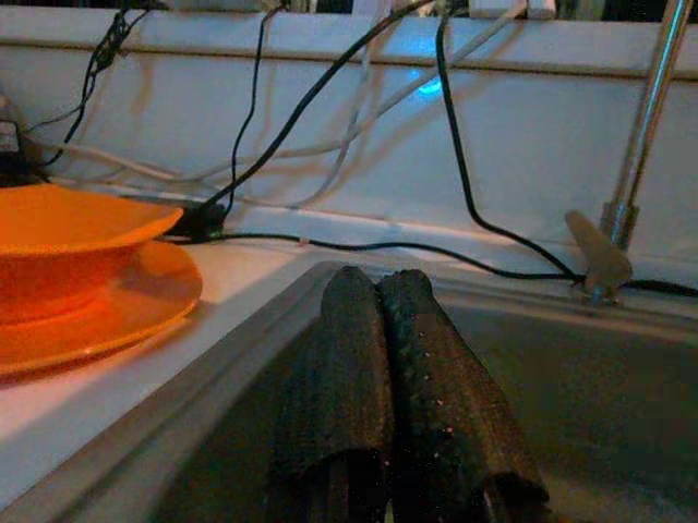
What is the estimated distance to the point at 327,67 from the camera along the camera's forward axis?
1.430 feet

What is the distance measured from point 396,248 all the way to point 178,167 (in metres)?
0.274

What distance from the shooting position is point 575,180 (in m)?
0.412

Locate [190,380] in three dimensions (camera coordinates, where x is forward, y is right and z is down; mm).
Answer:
(220, -81, 63)

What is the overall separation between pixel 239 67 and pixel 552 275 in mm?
386

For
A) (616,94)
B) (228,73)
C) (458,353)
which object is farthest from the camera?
(228,73)

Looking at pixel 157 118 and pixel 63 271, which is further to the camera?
pixel 157 118

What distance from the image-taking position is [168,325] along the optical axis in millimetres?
253

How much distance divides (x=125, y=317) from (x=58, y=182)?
15.06 inches

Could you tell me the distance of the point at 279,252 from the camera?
45.1 cm

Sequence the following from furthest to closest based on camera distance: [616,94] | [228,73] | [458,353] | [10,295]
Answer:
1. [228,73]
2. [616,94]
3. [10,295]
4. [458,353]

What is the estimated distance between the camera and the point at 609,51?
14.36 inches

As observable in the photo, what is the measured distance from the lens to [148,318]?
10.40 inches

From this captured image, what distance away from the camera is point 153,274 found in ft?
1.112

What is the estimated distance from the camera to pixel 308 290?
35.9 cm

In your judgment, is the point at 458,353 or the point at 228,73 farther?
the point at 228,73

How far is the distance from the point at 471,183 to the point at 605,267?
14.4 cm

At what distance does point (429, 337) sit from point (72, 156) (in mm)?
615

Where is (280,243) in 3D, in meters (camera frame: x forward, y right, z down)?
(0.477, -0.075, -0.015)

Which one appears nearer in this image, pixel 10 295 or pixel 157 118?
pixel 10 295

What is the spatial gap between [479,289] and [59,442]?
0.323m

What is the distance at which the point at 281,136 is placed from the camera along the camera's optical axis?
400 mm

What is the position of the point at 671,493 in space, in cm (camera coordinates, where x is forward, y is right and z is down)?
(35.8, 26.6, 19.5)
